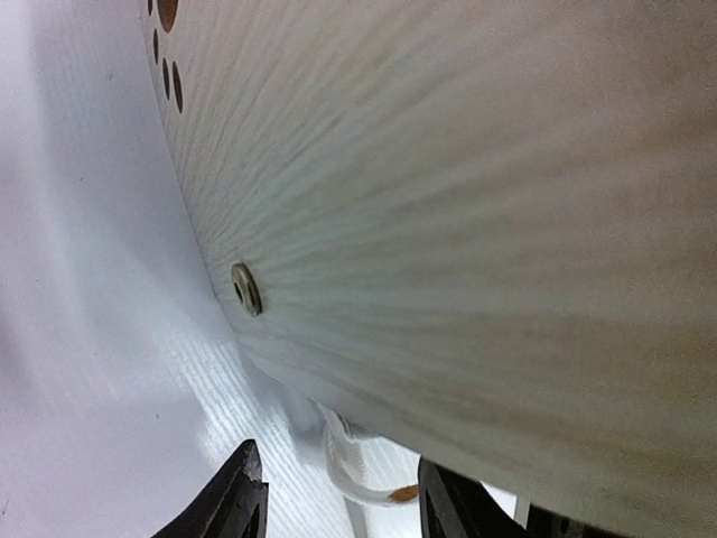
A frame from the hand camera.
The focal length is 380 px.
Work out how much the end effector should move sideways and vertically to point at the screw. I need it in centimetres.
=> 2 left, then 5 up
